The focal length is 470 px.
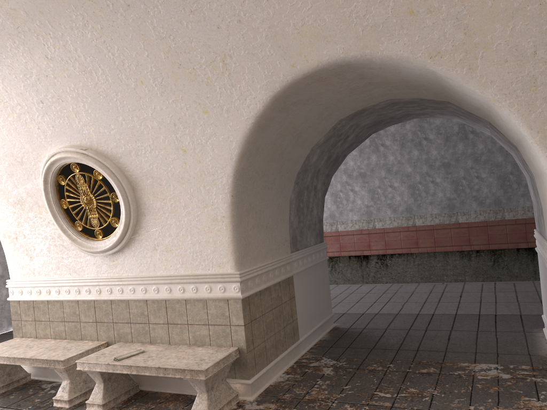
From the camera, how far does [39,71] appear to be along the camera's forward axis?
430 centimetres

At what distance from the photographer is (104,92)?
169 inches

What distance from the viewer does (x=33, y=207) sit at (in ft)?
18.0

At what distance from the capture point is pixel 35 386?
5523 mm

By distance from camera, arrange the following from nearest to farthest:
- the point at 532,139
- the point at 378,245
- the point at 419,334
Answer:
the point at 532,139
the point at 419,334
the point at 378,245

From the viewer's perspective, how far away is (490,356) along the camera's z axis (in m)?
5.05

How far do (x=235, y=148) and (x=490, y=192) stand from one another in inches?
340

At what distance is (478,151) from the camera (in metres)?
10.7

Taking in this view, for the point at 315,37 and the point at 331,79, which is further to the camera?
the point at 331,79

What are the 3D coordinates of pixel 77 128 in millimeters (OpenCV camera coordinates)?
(-1936, -758, 4684)

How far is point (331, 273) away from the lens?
12.8 metres

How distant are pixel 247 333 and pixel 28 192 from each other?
3030 mm

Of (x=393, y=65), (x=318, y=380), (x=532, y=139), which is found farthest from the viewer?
(x=318, y=380)

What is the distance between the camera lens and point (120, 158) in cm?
472

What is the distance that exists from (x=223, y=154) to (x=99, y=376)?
8.26 feet

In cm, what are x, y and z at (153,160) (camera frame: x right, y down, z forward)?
(-116, -43, 459)

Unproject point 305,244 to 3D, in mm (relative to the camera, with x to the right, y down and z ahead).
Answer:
(414, 518, 6163)

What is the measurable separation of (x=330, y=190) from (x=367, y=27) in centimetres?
929

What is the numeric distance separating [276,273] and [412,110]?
8.72ft

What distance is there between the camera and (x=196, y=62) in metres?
3.83

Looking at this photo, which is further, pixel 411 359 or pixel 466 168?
pixel 466 168

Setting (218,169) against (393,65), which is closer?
(393,65)

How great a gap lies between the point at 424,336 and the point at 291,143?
3.04 m
